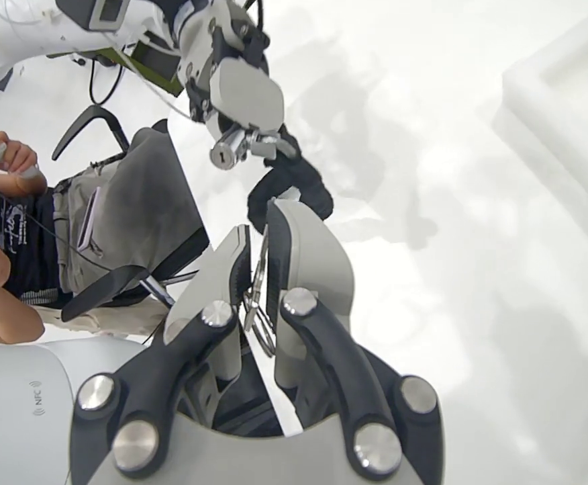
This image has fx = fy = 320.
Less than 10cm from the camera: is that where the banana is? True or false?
I don't see a banana.
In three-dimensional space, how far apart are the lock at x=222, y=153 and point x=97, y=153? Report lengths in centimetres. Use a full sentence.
The distance of the lock at x=222, y=153 from point x=97, y=153 is about 225.5cm.
